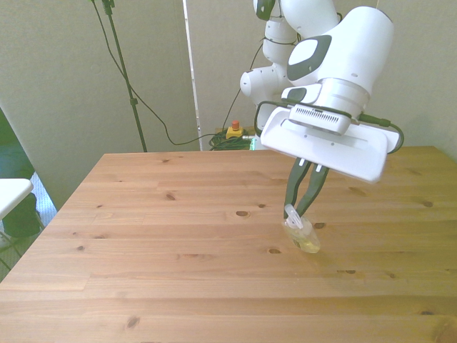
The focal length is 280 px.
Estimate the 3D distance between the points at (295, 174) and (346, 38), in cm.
21.7
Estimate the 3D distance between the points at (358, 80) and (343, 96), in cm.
3.1
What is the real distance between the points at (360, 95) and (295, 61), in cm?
13.6
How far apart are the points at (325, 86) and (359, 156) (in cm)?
11.7
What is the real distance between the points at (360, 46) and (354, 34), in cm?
2.3
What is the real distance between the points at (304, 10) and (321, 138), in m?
0.34
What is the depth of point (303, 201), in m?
0.44
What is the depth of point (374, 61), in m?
0.41
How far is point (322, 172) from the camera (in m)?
0.43
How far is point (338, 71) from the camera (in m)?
0.42
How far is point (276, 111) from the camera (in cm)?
47.8
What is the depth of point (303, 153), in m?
0.45
